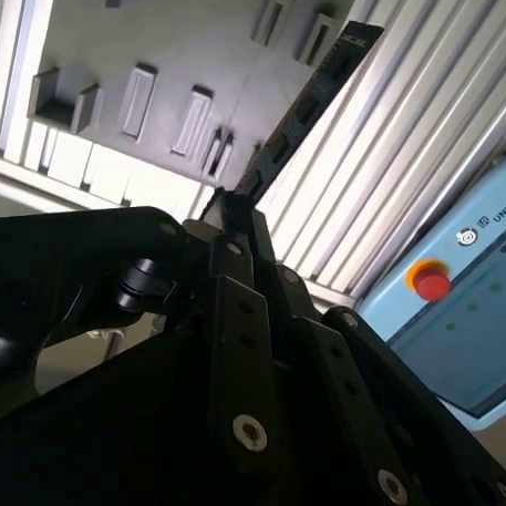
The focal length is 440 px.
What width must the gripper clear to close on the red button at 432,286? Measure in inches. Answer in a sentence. The true width of the red button at 432,286 is 1.1 inches.
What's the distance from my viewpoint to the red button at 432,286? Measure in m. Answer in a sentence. In this image, the depth of the red button at 432,286 is roughly 0.380 meters.
